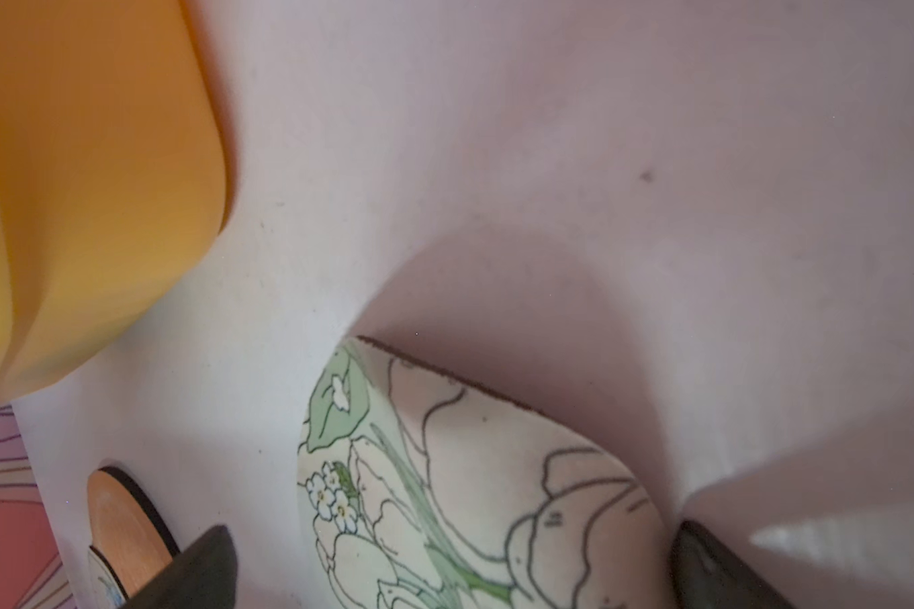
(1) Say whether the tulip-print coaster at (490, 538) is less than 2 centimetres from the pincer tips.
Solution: Yes.
